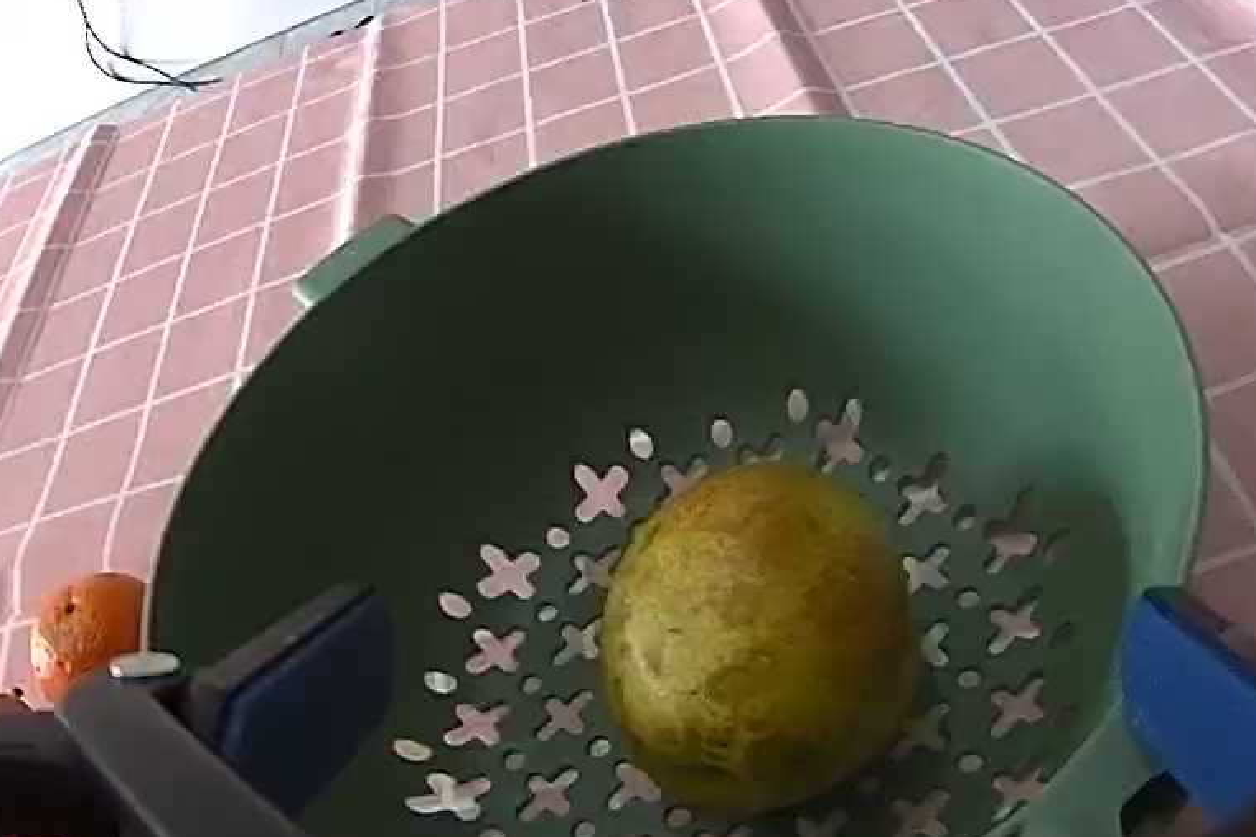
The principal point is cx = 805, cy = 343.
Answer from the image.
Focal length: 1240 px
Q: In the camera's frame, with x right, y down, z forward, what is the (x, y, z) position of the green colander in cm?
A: (3.0, 0.0, 28.6)
